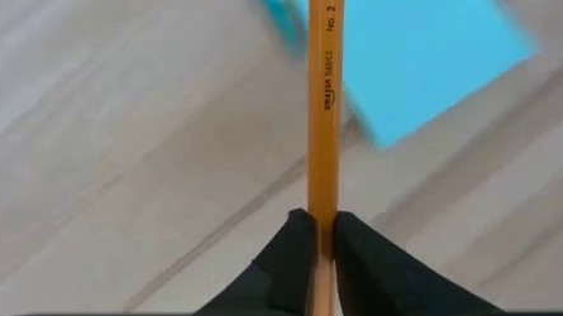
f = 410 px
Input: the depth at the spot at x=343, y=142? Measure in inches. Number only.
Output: 7.5
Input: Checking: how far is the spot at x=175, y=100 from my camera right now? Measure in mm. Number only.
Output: 179
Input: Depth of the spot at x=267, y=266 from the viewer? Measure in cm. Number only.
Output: 7.5
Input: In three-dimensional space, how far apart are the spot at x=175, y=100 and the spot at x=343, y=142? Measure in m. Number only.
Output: 0.078
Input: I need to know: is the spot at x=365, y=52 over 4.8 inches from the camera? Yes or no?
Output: yes
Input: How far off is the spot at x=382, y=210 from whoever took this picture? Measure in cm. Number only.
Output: 20.1
